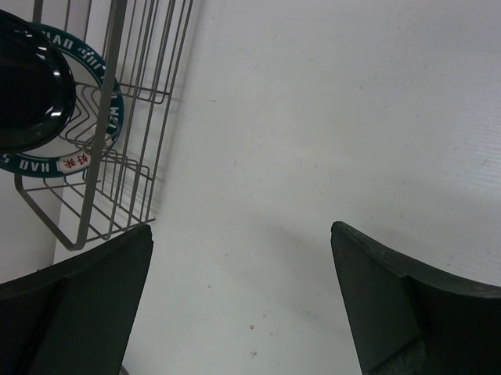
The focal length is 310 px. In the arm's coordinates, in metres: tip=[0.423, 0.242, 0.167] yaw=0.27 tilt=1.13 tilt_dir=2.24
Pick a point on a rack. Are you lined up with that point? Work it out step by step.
Rack: pixel (105, 105)
Where the gripper would land, going straight down: (349, 226)
Gap right in the image ≈ -0.191 m
Gap up in the image ≈ 0.117 m
Image right, in the arm's axes = (cos(yaw), sin(yaw)) = (cos(0.27), sin(0.27)) = (0.964, 0.267)
Image up, in the arm's axes = (-sin(yaw), cos(yaw)) = (-0.267, 0.964)
Move = gap right * image right + gap up * image up = -0.191 * (0.964, 0.267) + 0.117 * (-0.267, 0.964) = (-0.215, 0.062) m
Target = tip + move = (0.423, 0.242) + (-0.215, 0.062) = (0.208, 0.304) m
Distance to move = sqrt((-0.215)^2 + 0.062^2) = 0.224 m
Lined up (within 0.02 m)? 0.224 >= 0.02, so no
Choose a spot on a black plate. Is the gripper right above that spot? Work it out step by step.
Black plate: pixel (27, 86)
Where the gripper would land, going straight down: (349, 226)
Gap right in the image ≈ -0.313 m
Gap up in the image ≈ 0.163 m
Image right, in the arm's axes = (cos(yaw), sin(yaw)) = (cos(0.27), sin(0.27)) = (0.964, 0.267)
Image up, in the arm's axes = (-sin(yaw), cos(yaw)) = (-0.267, 0.964)
Move = gap right * image right + gap up * image up = -0.313 * (0.964, 0.267) + 0.163 * (-0.267, 0.964) = (-0.345, 0.074) m
Target = tip + move = (0.423, 0.242) + (-0.345, 0.074) = (0.078, 0.316) m
Distance to move = sqrt((-0.345)^2 + 0.074^2) = 0.353 m
Lined up (within 0.02 m)? 0.353 >= 0.02, so no
